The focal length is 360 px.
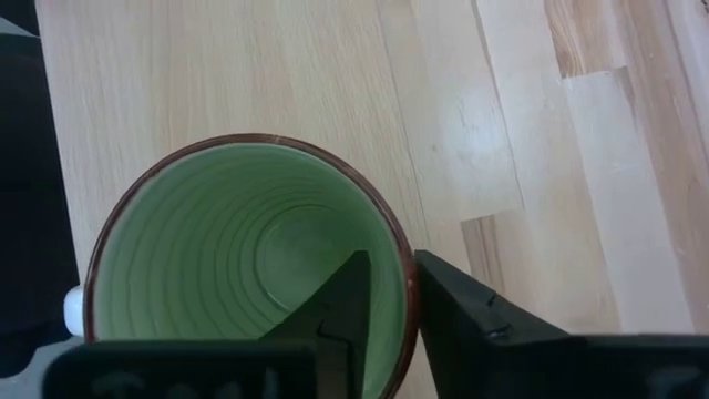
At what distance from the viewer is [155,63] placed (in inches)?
8.00

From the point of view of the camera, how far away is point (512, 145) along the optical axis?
0.239 meters

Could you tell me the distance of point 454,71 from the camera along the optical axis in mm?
243

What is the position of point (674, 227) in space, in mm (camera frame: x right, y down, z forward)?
(207, 18, 232)

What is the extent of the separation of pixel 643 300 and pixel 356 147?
8.31 inches

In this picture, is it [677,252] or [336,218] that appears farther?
[677,252]

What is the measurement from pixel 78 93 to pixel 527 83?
0.278 metres

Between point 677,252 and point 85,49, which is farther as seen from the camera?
point 677,252

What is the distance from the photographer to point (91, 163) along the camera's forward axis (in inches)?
7.92

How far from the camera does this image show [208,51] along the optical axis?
7.97 inches

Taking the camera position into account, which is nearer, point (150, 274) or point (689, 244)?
point (150, 274)

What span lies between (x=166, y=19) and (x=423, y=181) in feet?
0.599

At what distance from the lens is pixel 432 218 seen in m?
0.239

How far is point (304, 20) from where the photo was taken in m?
0.201

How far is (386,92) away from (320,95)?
0.207 ft

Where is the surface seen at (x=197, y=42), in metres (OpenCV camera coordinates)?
(-0.090, -0.090, 0.203)

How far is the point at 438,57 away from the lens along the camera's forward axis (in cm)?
24.4
